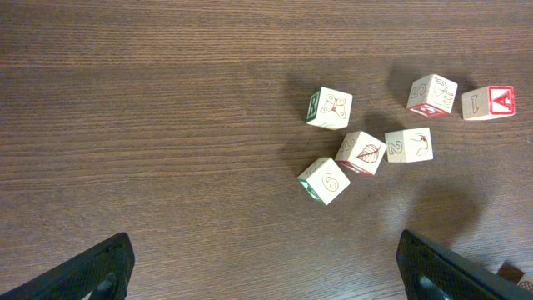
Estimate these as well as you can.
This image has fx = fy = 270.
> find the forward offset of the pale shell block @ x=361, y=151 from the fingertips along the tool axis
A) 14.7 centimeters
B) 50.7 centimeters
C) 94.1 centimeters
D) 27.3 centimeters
A
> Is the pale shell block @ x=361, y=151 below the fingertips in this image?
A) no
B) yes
A
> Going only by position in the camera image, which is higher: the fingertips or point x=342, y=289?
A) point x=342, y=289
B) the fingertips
B
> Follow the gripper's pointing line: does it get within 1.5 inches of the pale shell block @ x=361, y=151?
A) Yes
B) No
B
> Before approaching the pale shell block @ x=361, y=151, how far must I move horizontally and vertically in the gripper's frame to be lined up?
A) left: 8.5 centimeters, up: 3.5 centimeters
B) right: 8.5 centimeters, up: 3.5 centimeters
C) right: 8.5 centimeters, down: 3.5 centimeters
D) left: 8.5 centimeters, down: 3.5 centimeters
C
